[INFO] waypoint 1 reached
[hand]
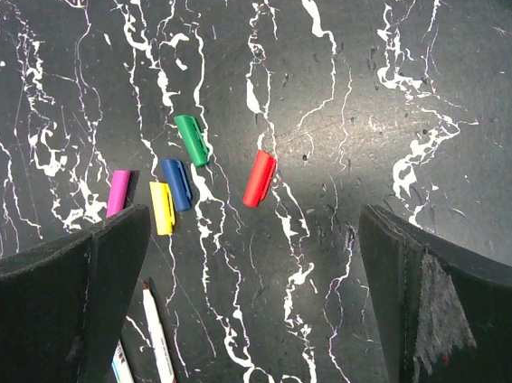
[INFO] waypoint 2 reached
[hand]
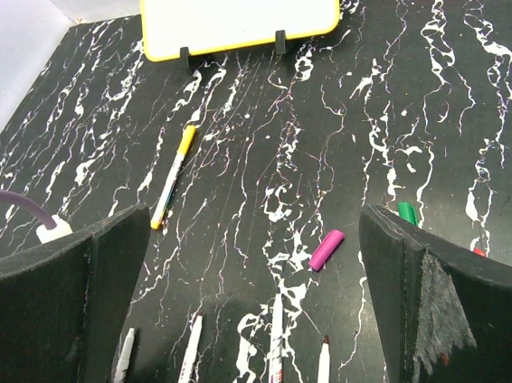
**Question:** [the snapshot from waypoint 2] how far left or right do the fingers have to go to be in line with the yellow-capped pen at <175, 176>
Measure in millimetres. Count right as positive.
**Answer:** -108

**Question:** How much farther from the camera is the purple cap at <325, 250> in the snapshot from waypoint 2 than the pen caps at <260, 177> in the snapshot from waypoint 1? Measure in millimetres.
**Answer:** 65

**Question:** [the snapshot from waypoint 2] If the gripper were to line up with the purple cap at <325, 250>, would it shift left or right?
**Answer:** right

